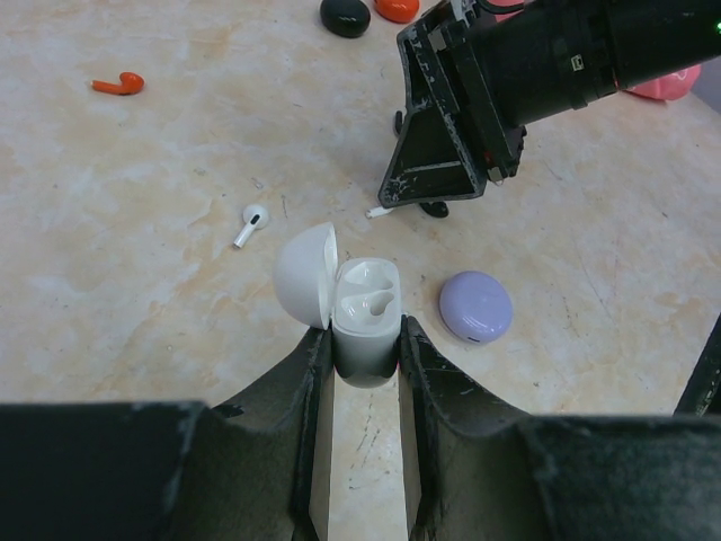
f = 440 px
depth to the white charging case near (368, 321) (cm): 12.3
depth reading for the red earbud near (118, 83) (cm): 31.3
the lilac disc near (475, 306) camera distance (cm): 28.1
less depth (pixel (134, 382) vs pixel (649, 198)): pixel (134, 382)
